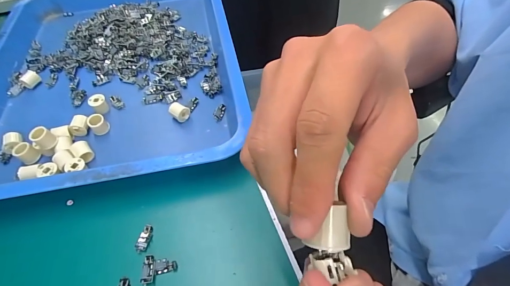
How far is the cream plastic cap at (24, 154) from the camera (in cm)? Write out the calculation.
Endpoints: (15, 145), (37, 161)
Physical size ≈ 3.1 cm
Apparent size = √((37 − 15)² + (161 − 145)²) = 27 px
Focal length ≈ 300 px
Depth = focal length × physical size ÷ apparent size = 300 × 3.1 ÷ 27 = 34.4 cm
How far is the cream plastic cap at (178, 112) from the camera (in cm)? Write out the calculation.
Endpoints: (168, 107), (189, 117)
Physical size ≈ 2.8 cm
Apparent size = √((189 − 168)² + (117 − 107)²) = 23 px
Depth = focal length × physical size ÷ apparent size = 300 × 2.8 ÷ 23 = 36.5 cm
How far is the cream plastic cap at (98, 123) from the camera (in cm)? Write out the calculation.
Endpoints: (91, 114), (105, 134)
Physical size ≈ 2.9 cm
Apparent size = √((105 − 91)² + (134 − 114)²) = 24 px
Depth = focal length × physical size ÷ apparent size = 300 × 2.9 ÷ 24 = 36.2 cm
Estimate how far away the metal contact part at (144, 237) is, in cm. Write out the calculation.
Endpoints: (151, 225), (138, 252)
Physical size ≈ 3.0 cm
Apparent size = √((151 − 138)² + (252 − 225)²) = 30 px
Depth = focal length × physical size ÷ apparent size = 300 × 3.0 ÷ 30 = 30.0 cm
